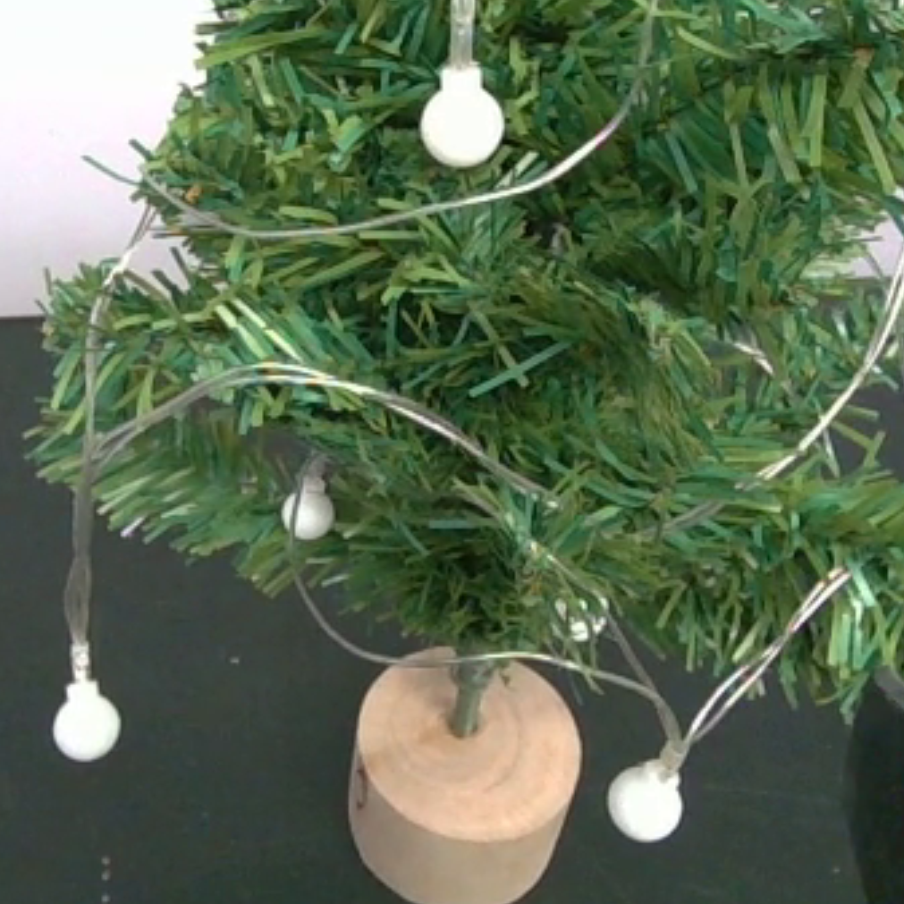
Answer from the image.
- If the arm drove the camera straight at either of the wooden disc or the white bulb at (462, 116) at the same speed, which would leave more time to stop before impact?
- the wooden disc
- If you set aside whichever of the wooden disc and the white bulb is farther from the camera, is the white bulb what remains?
- yes
- Reading the photo as a north-up map, which of the wooden disc or the white bulb would you reach first when walking in from its northern edge?
- the white bulb
- Scanning the photo bottom row first and moving up, which gets encountered later, the white bulb or the wooden disc?
- the white bulb
